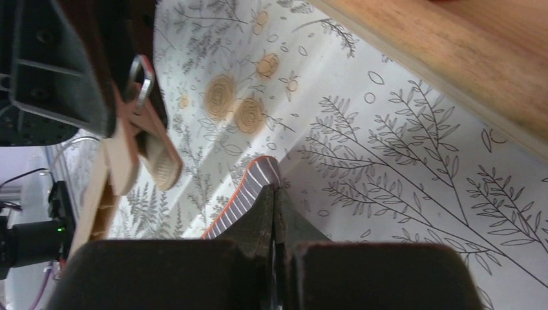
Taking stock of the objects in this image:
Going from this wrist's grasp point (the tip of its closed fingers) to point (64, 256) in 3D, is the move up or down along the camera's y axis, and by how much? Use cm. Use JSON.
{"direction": "down", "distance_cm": 13.3}

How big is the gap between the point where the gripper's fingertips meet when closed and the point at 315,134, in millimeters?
51

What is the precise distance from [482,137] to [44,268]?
666 millimetres

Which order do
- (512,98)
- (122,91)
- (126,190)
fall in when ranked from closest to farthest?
(512,98), (126,190), (122,91)

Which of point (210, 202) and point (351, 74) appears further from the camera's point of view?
point (210, 202)

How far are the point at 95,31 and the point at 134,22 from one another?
0.093 feet

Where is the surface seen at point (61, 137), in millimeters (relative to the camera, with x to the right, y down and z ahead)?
(-204, -20, 263)

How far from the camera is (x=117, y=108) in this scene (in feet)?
0.387

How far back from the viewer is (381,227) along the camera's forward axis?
0.151m

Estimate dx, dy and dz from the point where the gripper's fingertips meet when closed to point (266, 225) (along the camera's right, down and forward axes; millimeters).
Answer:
(-2, 4, -60)

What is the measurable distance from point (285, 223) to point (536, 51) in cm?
12.2

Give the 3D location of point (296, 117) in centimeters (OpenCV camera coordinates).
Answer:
(1.4, -2.8, 18.9)

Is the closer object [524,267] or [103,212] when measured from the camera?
[524,267]

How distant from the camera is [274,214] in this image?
102 mm

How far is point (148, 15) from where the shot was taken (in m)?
0.167

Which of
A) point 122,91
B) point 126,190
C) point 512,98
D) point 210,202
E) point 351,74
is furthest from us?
point 210,202

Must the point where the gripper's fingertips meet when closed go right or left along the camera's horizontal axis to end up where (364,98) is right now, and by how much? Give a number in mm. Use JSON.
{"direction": "right", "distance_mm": 51}

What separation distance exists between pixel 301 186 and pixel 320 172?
17 millimetres

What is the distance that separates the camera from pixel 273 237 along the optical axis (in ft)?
0.271

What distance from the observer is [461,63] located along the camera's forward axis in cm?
8.6

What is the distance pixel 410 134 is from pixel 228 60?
0.158 metres

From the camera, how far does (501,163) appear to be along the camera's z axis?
0.121 m

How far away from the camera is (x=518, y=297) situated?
115 mm

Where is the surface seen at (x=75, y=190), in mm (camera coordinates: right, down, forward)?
(-326, 52, 451)

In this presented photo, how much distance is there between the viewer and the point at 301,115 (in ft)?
0.612

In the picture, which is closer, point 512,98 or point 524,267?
point 512,98
